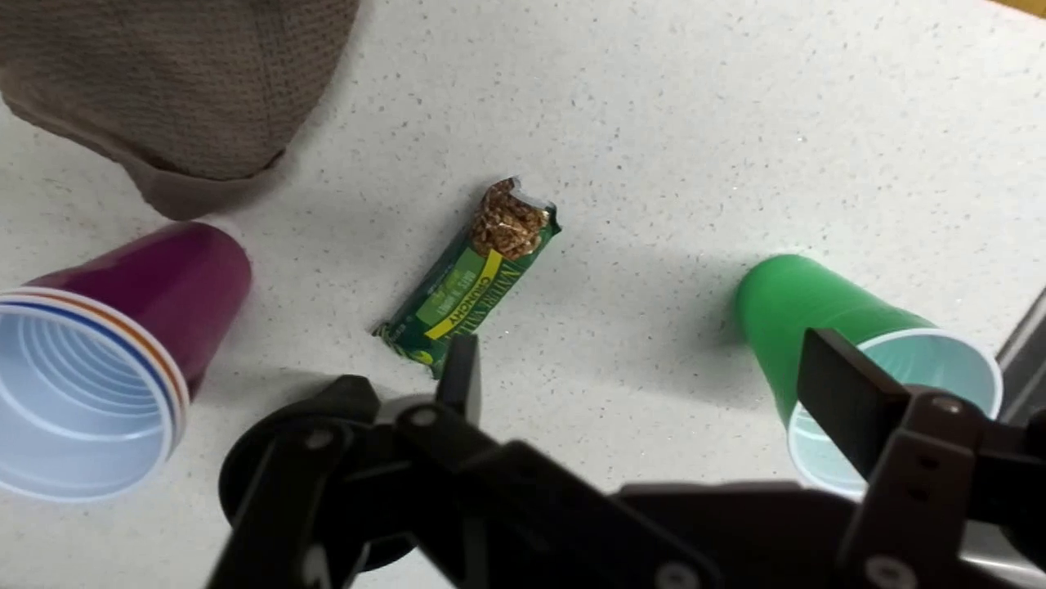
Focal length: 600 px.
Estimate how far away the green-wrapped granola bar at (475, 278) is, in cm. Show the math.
Actual size ≈ 4.1 cm
Edge pixels: (443, 253), (500, 299)
Apparent size = √((500 - 443)² + (299 - 253)²) = 73 px
Depth = focal length × actual size / apparent size = 600 × 4.1 / 73 = 33.7 cm
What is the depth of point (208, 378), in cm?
38.3
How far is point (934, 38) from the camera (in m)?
0.307
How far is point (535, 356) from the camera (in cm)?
38.4
